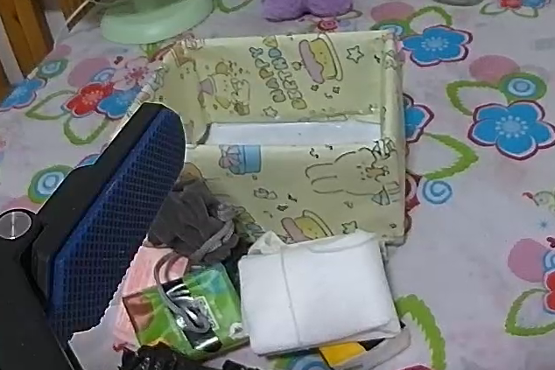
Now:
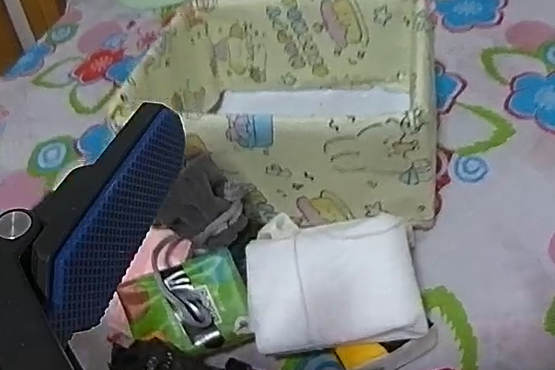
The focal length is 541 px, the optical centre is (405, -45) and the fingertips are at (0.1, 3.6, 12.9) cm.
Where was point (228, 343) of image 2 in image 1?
[224, 347]
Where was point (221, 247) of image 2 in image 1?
[216, 262]
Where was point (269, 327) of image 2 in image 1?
[261, 330]
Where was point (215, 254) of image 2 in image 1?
[211, 268]
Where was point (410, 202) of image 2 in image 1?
[382, 221]
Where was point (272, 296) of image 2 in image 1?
[263, 303]
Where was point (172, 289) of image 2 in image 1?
[174, 299]
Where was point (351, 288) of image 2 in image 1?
[332, 295]
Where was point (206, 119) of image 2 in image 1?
[198, 149]
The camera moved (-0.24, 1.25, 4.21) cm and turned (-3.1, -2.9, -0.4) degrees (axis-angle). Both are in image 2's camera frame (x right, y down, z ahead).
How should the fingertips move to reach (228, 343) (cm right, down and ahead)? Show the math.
Match in image 1: (224, 347)
Lens distortion: too large to triangulate
Depth by eye ~ 21.8 cm
Right of the camera ~ -9.3 cm
Down from the camera ~ 20.4 cm
Offset = (right, down, depth) - fingertips = (-9.3, 20.4, 21.8) - (0.1, 3.6, 12.9) = (-9.4, 16.8, 8.9) cm
Is that point where the fingertips would close? no
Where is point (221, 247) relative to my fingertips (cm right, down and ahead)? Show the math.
Match in image 1: (216, 262)
Lens distortion: too large to triangulate
Depth by eye ~ 25.6 cm
Right of the camera ~ -10.2 cm
Down from the camera ~ 16.2 cm
Offset = (right, down, depth) - fingertips = (-10.2, 16.2, 25.6) - (0.1, 3.6, 12.9) = (-10.3, 12.6, 12.7) cm
Is that point where the fingertips would close? no
